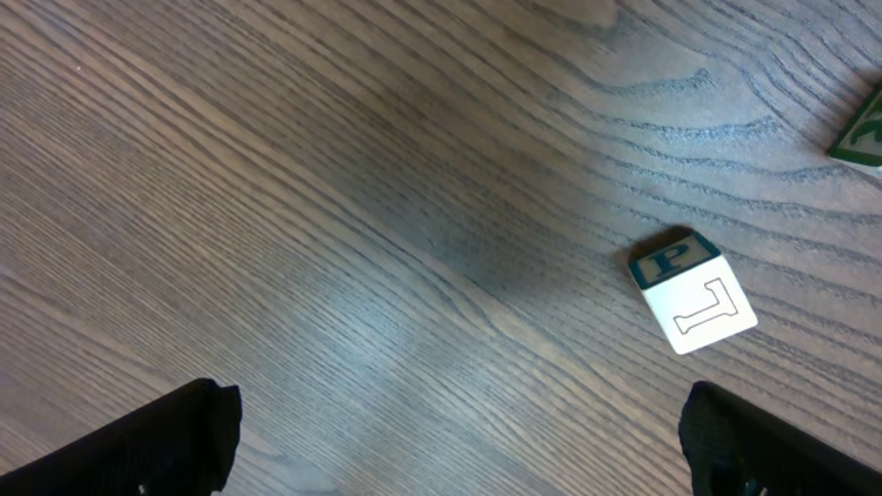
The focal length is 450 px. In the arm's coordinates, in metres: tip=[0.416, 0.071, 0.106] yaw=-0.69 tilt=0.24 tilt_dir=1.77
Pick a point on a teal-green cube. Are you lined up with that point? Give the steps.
Teal-green cube: at (856, 150)
Where the gripper would land: (486, 250)
Error right in the image ≈ 0.121 m
Error up in the image ≈ 0.049 m
Image right, in the arm's axes = (cos(yaw), sin(yaw)) = (cos(-0.69), sin(-0.69)) = (0.771, -0.637)
Image up, in the arm's axes = (-sin(yaw), cos(yaw)) = (0.637, 0.771)
Move = error right × image right + error up × image up = 0.121 × (0.771, -0.637) + 0.049 × (0.637, 0.771) = (0.125, -0.039) m
Target = tip + move = (0.416, 0.071) + (0.125, -0.039) = (0.541, 0.032) m
Length of the move = √(0.125² + (-0.039)²) = 0.131 m
Lined up (within 0.02 m)? 0.131 ≥ 0.02, so no
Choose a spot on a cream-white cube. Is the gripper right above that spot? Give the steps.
Cream-white cube: at (684, 276)
Where the gripper would land: (486, 250)
Error right in the image ≈ 0.072 m
Error up in the image ≈ 0.005 m (measured in the arm's xy plane; from this camera angle, the point appears below the landing spot)
Image right, in the arm's axes = (cos(yaw), sin(yaw)) = (cos(-0.69), sin(-0.69)) = (0.771, -0.637)
Image up, in the arm's axes = (-sin(yaw), cos(yaw)) = (0.637, 0.771)
Move = error right × image right + error up × image up = 0.072 × (0.771, -0.637) + 0.005 × (0.637, 0.771) = (0.059, -0.042) m
Target = tip + move = (0.416, 0.071) + (0.059, -0.042) = (0.475, 0.029) m
Length of the move = √(0.059² + (-0.042)²) = 0.072 m
Lined up (within 0.02 m)? 0.072 ≥ 0.02, so no
